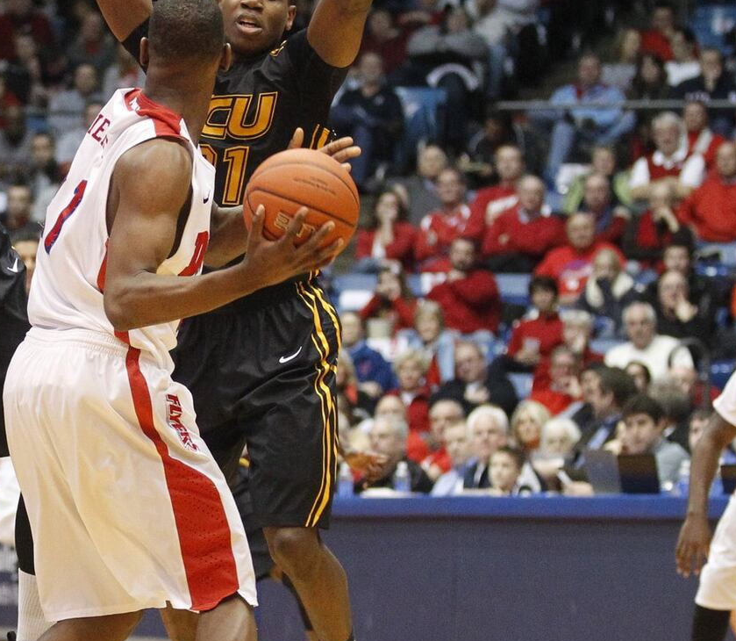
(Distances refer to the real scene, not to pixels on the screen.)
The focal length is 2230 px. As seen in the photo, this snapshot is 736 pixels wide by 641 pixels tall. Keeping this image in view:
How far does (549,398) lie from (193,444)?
9.13 meters

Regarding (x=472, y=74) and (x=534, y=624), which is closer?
(x=534, y=624)

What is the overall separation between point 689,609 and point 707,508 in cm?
166

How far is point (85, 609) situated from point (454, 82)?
13.3 meters

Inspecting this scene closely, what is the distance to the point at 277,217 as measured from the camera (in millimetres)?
5187

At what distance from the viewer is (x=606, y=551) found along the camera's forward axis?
11.7m

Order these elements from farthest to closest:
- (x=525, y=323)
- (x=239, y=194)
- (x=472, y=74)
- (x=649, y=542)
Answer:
(x=472, y=74)
(x=525, y=323)
(x=649, y=542)
(x=239, y=194)

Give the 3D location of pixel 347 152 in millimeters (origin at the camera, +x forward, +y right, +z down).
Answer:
(5580, -50, -420)

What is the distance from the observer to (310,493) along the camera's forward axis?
6.49 metres

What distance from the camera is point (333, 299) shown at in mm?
16660

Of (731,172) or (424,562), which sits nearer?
(424,562)

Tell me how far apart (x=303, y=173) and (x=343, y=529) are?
304 inches

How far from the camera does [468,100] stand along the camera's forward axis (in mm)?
18773

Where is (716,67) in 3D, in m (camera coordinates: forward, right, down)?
(17.20, 2.67, -1.94)

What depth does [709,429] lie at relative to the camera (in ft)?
30.6

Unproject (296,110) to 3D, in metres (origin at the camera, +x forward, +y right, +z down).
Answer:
(6.83, -0.22, -0.64)

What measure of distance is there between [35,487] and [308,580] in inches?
51.0

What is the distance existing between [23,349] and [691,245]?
1027 centimetres

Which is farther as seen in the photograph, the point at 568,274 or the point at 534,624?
the point at 568,274

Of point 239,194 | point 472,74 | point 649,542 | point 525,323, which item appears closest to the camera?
point 239,194

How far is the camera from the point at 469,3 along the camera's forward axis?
782 inches

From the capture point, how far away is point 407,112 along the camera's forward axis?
18397mm

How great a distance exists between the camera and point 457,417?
13.8 meters
